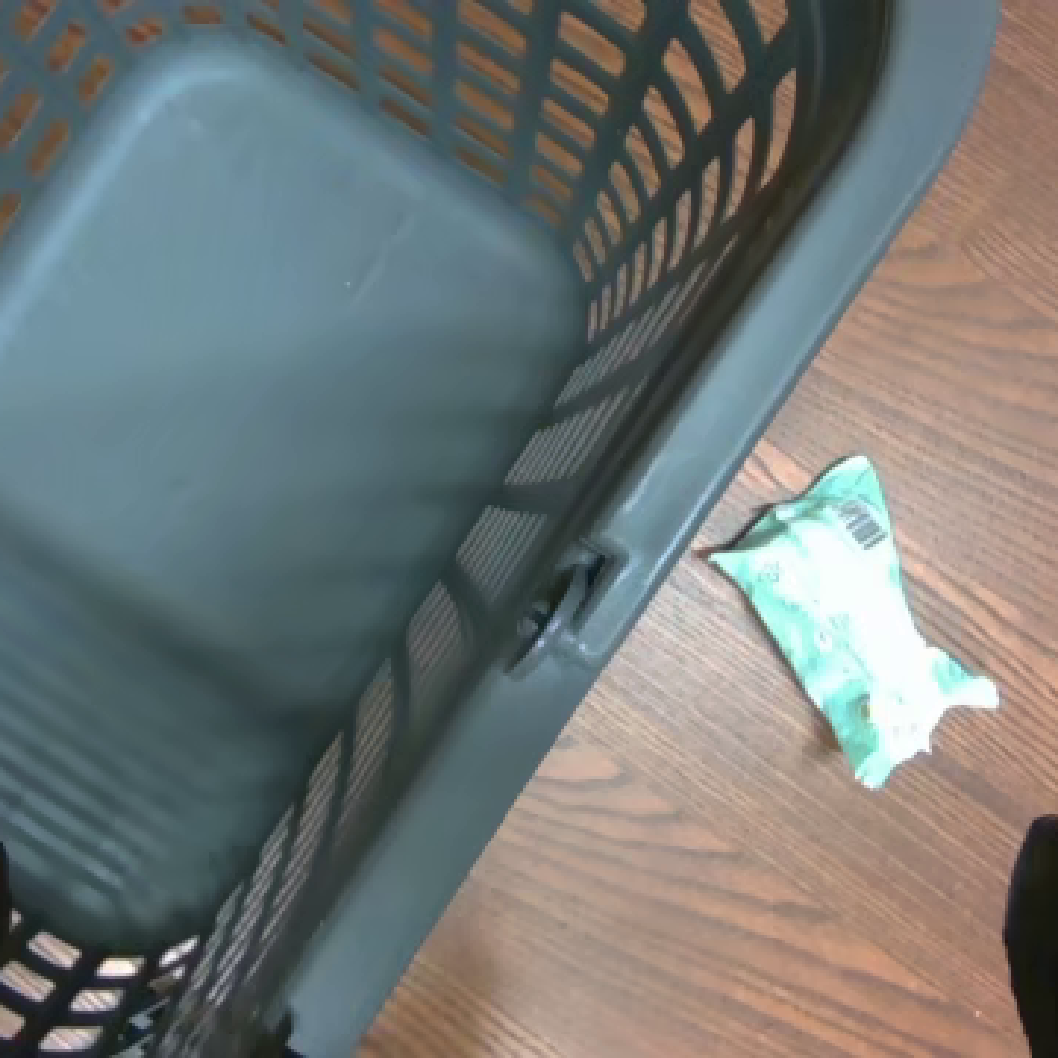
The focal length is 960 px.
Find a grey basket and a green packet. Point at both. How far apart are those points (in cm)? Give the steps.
Grey basket: pixel (345, 289), depth ≈ 41.8 cm
Green packet: pixel (815, 562), depth ≈ 43.8 cm
Difference in the image plane ≈ 24.4 cm
Depth difference = 43.8 - 41.8 = 2.0 cm
Total distance = √(difference in the image plane² + depth difference²) = √(24.4² + 2.0²) = 24.5 cm
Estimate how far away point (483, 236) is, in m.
0.42
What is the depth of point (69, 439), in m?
0.42
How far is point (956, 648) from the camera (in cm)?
43.8
